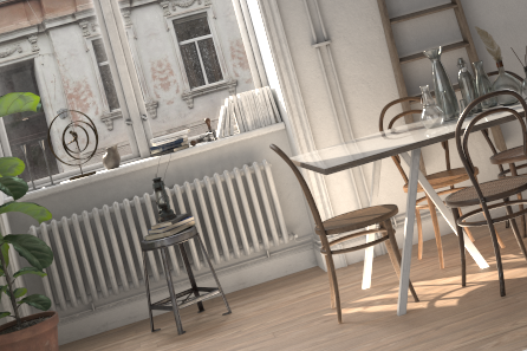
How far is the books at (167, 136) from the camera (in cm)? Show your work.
Endpoints: (150, 140), (188, 133)
Physical size ≈ 24.8 cm
Apparent size = √((188 − 150)² + (140 − 133)²) = 39 px
Focal length ≈ 1050 px
Depth = focal length × physical size ÷ apparent size = 1050 × 24.8 ÷ 39 = 667.7 cm
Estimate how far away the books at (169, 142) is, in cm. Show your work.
Endpoints: (150, 147), (187, 139)
Physical size ≈ 24.3 cm
Apparent size = √((187 − 150)² + (147 − 139)²) = 38 px
Depth = focal length × physical size ÷ apparent size = 1050 × 24.3 ÷ 38 = 671.4 cm
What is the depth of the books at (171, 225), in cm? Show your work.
Endpoints: (147, 234), (195, 222)
Physical size ≈ 28.7 cm
Apparent size = √((195 − 147)² + (234 − 222)²) = 49 px
Depth = focal length × physical size ÷ apparent size = 1050 × 28.7 ÷ 49 = 615.0 cm
